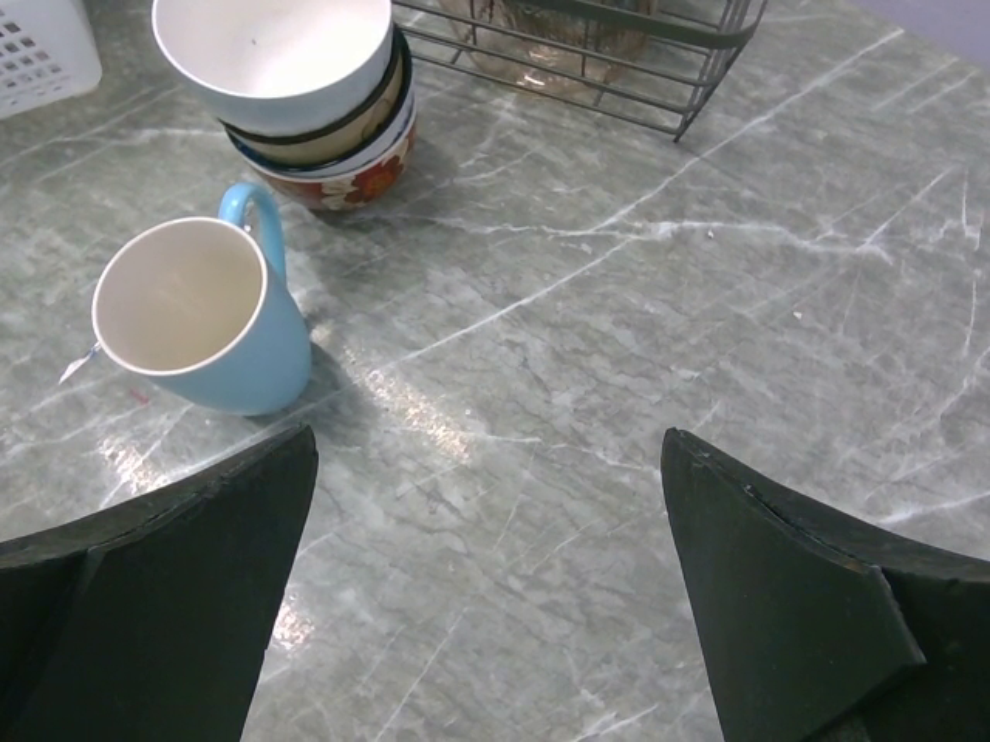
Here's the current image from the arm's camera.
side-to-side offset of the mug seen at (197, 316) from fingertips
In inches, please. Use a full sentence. The left/right displacement of the mug seen at (197, 316) relative to the tool tip is 6.7 inches left.
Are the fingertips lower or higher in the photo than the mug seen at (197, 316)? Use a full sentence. The fingertips are lower in the photo.
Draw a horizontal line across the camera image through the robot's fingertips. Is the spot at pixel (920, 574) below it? Yes.
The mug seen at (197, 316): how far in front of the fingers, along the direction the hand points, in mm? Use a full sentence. Ignoring sideways offset, the mug seen at (197, 316) is ahead of the fingertips along the approach axis by 156 millimetres.
